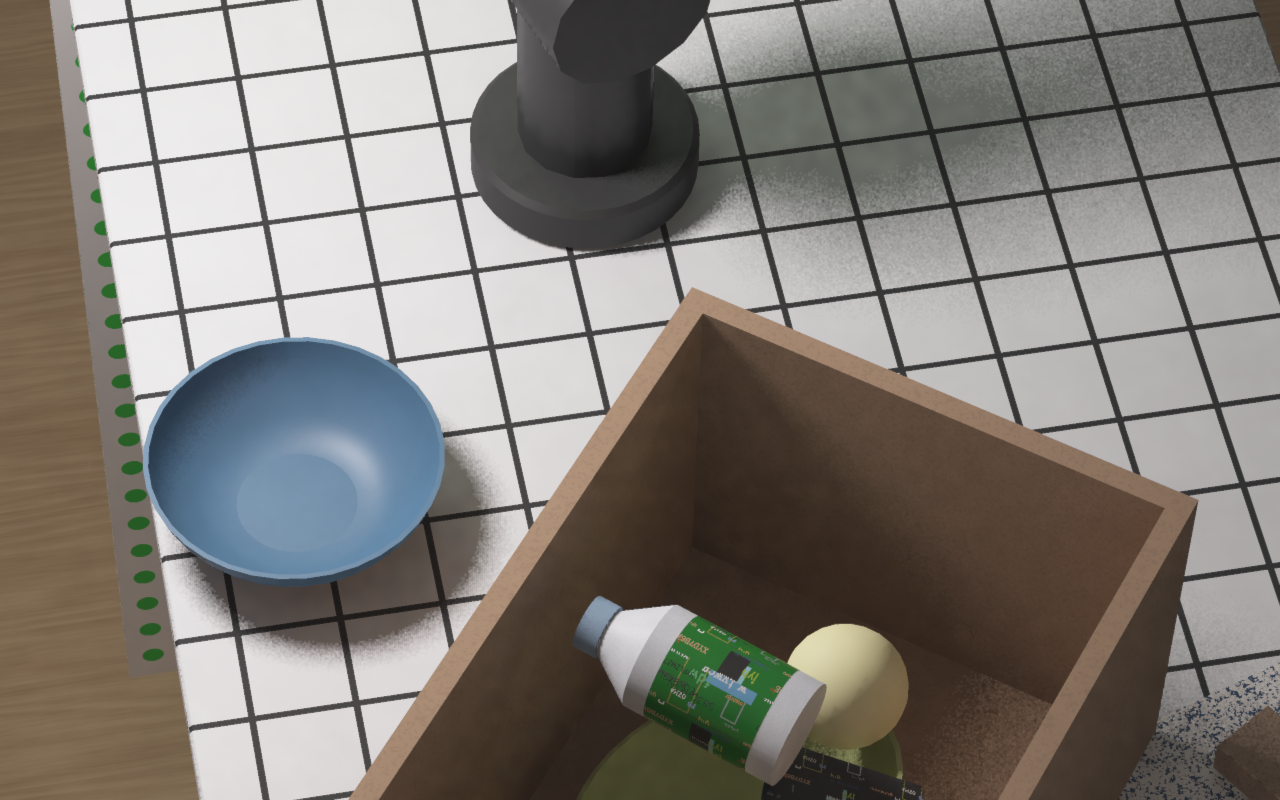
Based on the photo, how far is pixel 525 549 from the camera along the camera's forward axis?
8.279 feet

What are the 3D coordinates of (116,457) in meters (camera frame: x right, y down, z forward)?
(-0.382, 0.042, 3.543)

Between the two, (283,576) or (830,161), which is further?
(830,161)

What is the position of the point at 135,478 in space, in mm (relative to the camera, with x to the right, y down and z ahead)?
(-371, 58, 3567)

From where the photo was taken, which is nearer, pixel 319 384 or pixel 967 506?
pixel 967 506

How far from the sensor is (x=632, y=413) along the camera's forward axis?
8.460 feet

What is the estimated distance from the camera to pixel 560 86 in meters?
2.859

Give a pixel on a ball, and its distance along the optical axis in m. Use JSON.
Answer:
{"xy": [853, 684], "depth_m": 2.544}

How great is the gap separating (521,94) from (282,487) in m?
0.285

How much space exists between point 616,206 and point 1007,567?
39.2 cm

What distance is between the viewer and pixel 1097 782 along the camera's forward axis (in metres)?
2.610

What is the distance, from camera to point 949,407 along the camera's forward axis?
2585 mm

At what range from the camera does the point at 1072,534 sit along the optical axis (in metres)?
2.604

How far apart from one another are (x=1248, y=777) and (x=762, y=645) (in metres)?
0.284

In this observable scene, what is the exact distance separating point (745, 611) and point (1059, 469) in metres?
0.270

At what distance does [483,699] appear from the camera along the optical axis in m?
2.528

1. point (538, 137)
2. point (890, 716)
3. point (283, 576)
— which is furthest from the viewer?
point (538, 137)

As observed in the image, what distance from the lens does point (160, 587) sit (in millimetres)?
3681
